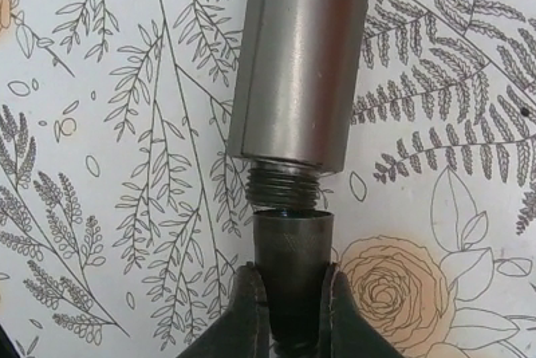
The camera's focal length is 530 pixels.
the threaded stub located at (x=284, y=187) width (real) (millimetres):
11
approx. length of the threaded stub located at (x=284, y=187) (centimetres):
1.8
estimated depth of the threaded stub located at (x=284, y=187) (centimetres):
13.4
